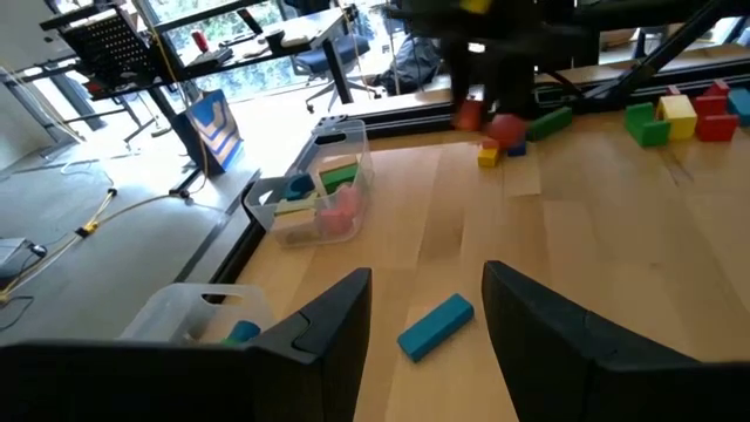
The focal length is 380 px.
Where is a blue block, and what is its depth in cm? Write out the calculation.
Location: (434, 325)
Opposite edges: (403, 352), (468, 301)
Size in the image = √((468 - 403)² + (352 - 301)²) = 83 px
True size ≈ 7.8 cm
Distance from the camera = focal length × true size / size in the image = 380 × 7.8 / 83 = 35.7 cm
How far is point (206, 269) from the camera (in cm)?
196.6
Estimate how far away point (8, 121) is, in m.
3.824
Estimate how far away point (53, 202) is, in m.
3.210
